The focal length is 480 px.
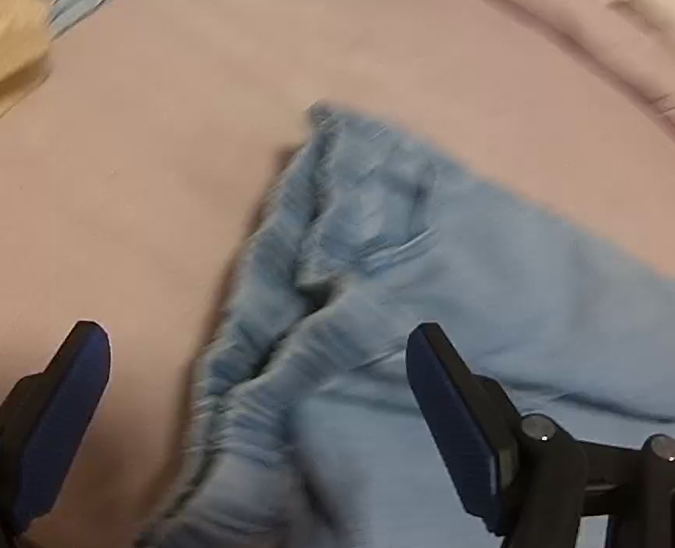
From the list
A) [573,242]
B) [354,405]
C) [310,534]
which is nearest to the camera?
[310,534]

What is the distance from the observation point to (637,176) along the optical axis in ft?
1.53

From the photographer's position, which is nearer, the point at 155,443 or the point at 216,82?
the point at 155,443

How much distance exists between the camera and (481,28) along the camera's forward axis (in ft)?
1.55

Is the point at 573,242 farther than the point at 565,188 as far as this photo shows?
No

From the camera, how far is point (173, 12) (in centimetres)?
28.4

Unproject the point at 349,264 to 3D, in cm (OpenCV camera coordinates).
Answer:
(0.5, -0.4, 21.2)

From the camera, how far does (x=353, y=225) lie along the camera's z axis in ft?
0.71

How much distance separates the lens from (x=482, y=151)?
0.34 metres

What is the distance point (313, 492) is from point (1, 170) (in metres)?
0.20

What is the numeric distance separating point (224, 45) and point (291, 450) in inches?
9.97

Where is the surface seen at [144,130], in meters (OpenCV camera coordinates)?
(-0.100, -0.074, 0.228)

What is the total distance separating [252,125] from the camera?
0.856 feet

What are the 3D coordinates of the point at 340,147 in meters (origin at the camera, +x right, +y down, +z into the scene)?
(0.002, -0.058, 0.216)

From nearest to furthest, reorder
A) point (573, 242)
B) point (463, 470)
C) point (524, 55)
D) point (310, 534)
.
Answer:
point (463, 470) < point (310, 534) < point (573, 242) < point (524, 55)

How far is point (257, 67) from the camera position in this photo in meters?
0.29

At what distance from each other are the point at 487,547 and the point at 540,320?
0.408ft

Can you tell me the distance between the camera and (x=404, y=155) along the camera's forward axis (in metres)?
0.27

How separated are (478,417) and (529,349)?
16.8 centimetres

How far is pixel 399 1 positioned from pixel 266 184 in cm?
30.5

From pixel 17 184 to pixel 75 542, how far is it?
159 mm

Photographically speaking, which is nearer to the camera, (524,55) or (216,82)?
(216,82)

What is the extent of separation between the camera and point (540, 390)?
0.24 metres
